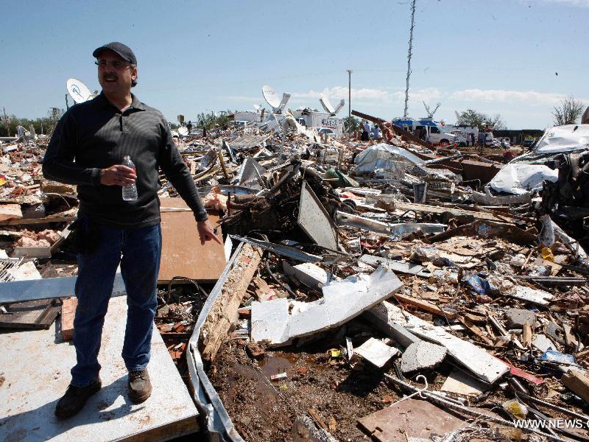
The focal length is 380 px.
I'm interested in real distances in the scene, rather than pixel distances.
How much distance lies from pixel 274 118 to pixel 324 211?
700 inches

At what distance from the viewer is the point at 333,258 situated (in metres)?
4.76

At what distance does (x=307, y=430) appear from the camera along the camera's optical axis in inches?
95.0

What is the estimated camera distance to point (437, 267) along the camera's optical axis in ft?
17.3

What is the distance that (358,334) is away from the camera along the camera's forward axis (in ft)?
11.4

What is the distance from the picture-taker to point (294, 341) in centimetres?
339

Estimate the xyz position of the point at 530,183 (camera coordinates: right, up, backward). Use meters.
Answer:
(5.81, 0.93, -9.36)

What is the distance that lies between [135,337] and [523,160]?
11616 millimetres

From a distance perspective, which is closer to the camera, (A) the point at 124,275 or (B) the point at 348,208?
(A) the point at 124,275

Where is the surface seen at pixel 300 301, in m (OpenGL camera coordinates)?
(0.06, -0.85, -4.03)

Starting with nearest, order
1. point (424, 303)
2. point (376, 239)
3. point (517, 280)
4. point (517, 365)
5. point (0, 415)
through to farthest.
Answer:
1. point (0, 415)
2. point (517, 365)
3. point (424, 303)
4. point (517, 280)
5. point (376, 239)

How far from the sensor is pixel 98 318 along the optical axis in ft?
6.70

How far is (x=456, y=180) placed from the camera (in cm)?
1171

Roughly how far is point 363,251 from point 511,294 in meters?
2.11

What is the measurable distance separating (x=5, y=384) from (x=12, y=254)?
10.8 feet

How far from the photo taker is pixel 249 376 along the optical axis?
298 cm

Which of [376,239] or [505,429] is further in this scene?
[376,239]

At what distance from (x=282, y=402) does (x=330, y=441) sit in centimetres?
50

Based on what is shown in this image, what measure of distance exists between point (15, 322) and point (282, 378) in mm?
2037

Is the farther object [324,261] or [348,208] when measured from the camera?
[348,208]

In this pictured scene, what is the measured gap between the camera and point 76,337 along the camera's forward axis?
2.03m

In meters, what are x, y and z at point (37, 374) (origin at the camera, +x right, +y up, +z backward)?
(-1.58, -0.95, -2.36)

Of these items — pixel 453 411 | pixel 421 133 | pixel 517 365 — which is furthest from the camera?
pixel 421 133
